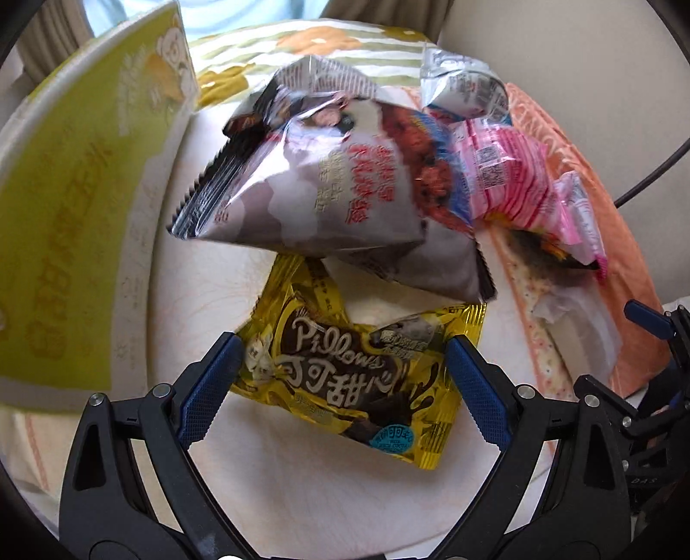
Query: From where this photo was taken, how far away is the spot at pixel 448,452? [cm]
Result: 10.7 cm
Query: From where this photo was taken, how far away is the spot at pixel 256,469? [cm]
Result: 9.5 cm
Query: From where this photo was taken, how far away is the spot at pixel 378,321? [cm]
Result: 13.5 cm
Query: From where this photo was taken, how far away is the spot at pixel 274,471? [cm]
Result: 9.6 cm
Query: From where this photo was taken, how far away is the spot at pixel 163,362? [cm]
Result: 11.0 cm
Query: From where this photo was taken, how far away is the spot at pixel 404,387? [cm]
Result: 10.2 cm
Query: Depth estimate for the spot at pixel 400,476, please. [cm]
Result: 10.0 cm
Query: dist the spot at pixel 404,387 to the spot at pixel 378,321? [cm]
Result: 4.1 cm
